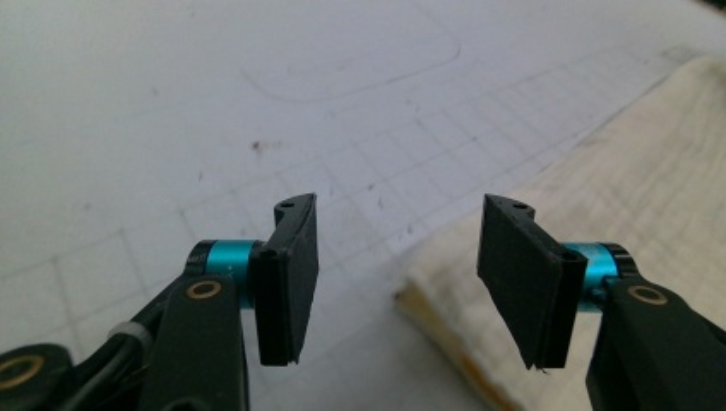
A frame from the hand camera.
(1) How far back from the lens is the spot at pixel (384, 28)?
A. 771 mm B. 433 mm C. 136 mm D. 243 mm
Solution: D
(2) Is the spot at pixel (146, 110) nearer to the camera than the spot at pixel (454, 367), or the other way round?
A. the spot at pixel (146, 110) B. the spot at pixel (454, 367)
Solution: B
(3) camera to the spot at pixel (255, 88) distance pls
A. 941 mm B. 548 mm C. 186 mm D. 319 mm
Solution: C
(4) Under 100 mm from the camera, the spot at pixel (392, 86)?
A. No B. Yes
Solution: A
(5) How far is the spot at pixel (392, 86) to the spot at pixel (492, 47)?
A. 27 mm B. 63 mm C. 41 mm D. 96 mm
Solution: D
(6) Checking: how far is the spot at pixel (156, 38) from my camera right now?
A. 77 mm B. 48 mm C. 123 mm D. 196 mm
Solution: D
